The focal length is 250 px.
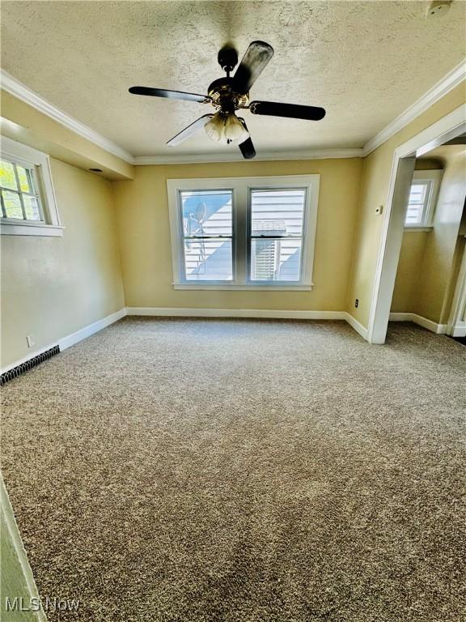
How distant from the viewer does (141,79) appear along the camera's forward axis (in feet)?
6.43

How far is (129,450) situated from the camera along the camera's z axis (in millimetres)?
1581

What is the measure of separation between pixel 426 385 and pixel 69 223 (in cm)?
426

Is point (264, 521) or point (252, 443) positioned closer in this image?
point (264, 521)

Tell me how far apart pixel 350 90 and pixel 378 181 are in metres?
1.31

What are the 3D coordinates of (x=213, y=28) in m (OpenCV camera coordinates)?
(-0.12, -1.65, 1.47)

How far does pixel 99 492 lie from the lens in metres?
1.31

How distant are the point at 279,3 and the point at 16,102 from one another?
83.4 inches

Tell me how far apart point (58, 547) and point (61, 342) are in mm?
2468

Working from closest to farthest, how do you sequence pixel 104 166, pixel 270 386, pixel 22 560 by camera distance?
pixel 22 560 → pixel 270 386 → pixel 104 166

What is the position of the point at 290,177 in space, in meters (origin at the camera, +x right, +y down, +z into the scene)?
(0.83, -1.95, 3.67)

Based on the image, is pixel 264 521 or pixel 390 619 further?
pixel 264 521

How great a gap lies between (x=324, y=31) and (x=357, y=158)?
7.94 feet

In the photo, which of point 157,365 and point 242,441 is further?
point 157,365

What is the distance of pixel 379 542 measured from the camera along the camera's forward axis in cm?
109

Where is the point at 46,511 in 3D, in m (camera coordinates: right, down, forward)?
(-0.90, 0.97, 1.21)

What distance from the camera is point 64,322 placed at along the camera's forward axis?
10.2ft

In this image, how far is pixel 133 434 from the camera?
1.71m

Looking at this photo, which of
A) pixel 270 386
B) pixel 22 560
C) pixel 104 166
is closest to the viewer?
pixel 22 560

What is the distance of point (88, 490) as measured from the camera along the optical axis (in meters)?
1.32

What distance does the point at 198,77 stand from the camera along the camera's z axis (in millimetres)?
1916

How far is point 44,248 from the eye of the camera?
278 cm

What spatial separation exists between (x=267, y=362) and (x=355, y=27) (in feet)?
8.37
